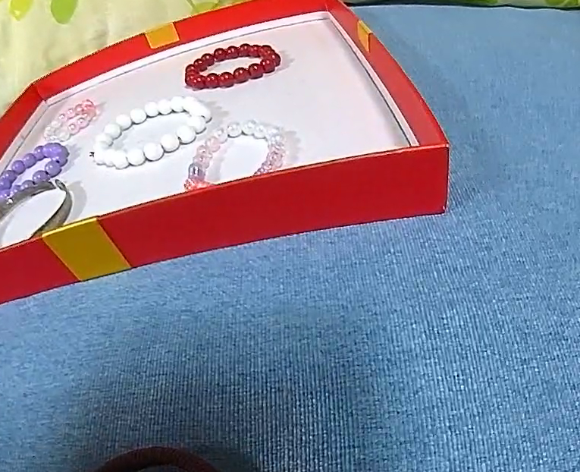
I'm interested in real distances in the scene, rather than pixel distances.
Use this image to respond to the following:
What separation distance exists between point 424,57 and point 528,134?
4.28 inches

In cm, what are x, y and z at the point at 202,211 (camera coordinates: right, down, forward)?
(-3.0, -0.9, 16.4)

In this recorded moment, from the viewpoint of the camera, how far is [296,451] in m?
0.115

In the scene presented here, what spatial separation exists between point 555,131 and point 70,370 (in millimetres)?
247

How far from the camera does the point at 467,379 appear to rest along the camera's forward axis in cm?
12.3

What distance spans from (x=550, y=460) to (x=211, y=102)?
9.68 inches

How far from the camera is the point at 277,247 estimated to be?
173 millimetres

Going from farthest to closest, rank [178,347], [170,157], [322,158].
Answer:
[170,157]
[322,158]
[178,347]

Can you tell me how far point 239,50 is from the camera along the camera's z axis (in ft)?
1.024

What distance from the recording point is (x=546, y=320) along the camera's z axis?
131 mm

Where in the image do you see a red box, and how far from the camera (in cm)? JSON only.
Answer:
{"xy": [208, 222], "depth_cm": 16.8}

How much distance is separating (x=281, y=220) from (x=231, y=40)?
0.802 feet

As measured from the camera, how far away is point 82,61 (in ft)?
1.199

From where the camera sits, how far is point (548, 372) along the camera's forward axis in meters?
0.119

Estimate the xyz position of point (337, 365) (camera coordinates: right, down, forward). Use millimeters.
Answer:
(14, 37, 133)

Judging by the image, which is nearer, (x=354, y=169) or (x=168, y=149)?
(x=354, y=169)

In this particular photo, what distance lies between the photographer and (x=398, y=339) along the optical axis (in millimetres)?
135

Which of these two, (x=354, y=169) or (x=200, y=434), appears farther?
(x=354, y=169)
